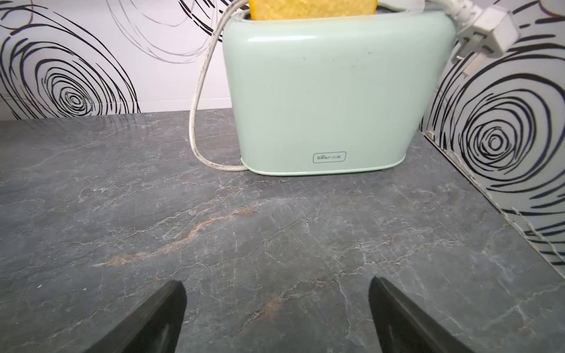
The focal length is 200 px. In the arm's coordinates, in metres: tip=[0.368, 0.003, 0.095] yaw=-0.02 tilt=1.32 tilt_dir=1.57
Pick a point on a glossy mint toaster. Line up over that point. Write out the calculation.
Glossy mint toaster: at (330, 91)
Going straight down, the gripper lands at: (282, 338)
Offset right in the picture ≈ 0.048 m
Offset up in the picture ≈ 0.146 m
Picture right, in the arm's axes = (cos(yaw), sin(yaw)) = (cos(-0.02), sin(-0.02)) = (1.000, -0.020)
Picture up, in the arm's axes = (-sin(yaw), cos(yaw)) = (0.020, 1.000)
Move = offset right × picture right + offset up × picture up = 0.048 × (1.000, -0.020) + 0.146 × (0.020, 1.000) = (0.051, 0.145) m
Target = tip + move = (0.368, 0.003) + (0.051, 0.145) = (0.419, 0.148) m
Distance to move = √(0.051² + 0.145²) = 0.154 m
Lined up before moving (within 0.02 m)? 0.154 ≥ 0.02, so no
